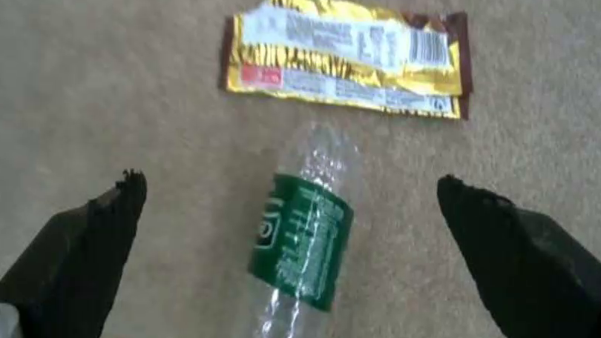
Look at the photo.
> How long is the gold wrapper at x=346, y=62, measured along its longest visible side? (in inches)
That's around 8.3in.
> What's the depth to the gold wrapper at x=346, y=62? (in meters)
Around 0.321m.
